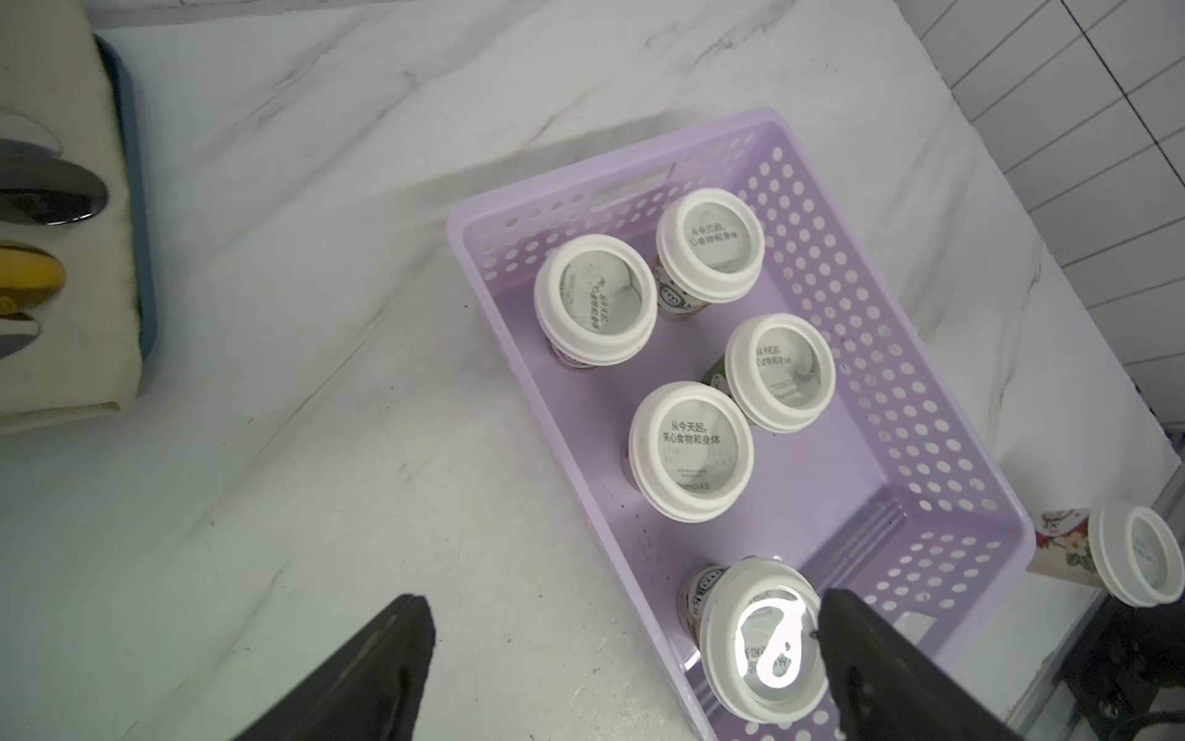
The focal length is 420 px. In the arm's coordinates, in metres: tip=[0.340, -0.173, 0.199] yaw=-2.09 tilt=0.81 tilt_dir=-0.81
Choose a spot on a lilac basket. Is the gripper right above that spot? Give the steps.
Lilac basket: at (878, 500)
Going straight down, the gripper lands at: (527, 544)
Offset right in the image ≈ 0.285 m
Offset up in the image ≈ 0.026 m
Image right, in the arm's axes = (cos(yaw), sin(yaw)) = (cos(-2.09), sin(-2.09)) = (-0.496, -0.868)
Image up, in the arm's axes = (-sin(yaw), cos(yaw)) = (0.868, -0.496)
Move = offset right × image right + offset up × image up = 0.285 × (-0.496, -0.868) + 0.026 × (0.868, -0.496) = (-0.119, -0.260) m
Target = tip + move = (0.340, -0.173) + (-0.119, -0.260) = (0.221, -0.433) m
Length of the move = √((-0.119)² + (-0.260)²) = 0.286 m
Lined up (within 0.02 m)? 0.286 ≥ 0.02, so no
